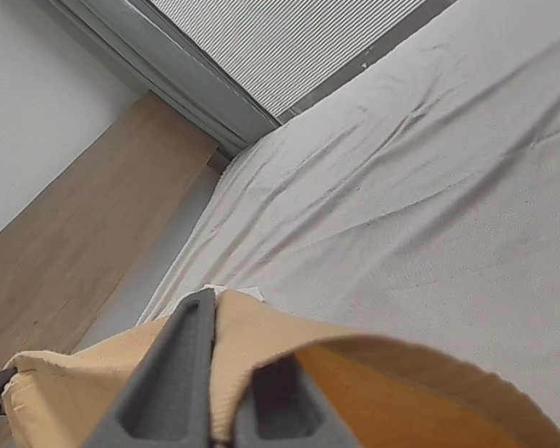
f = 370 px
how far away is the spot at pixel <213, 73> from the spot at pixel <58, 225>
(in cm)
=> about 80.6 cm
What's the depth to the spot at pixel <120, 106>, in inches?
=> about 56.5 in
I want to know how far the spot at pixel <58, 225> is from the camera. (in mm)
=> about 1091 mm
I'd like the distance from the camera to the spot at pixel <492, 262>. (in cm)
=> about 41.3 cm
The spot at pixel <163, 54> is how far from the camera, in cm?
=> about 128.1 cm
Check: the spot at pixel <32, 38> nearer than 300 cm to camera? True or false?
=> true
